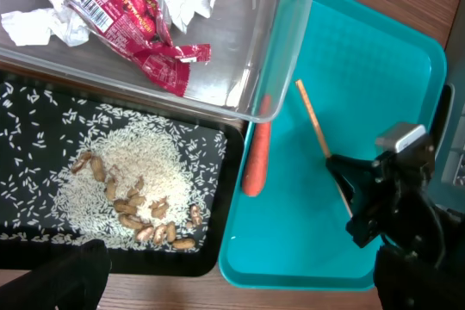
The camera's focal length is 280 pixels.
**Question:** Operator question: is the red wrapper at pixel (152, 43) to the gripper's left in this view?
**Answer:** yes

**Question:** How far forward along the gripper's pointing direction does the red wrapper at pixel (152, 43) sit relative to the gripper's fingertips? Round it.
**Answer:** about 23 centimetres

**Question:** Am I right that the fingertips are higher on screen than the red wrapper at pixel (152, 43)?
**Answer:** no

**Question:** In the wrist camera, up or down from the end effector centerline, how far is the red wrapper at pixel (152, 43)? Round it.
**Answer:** 5 centimetres up

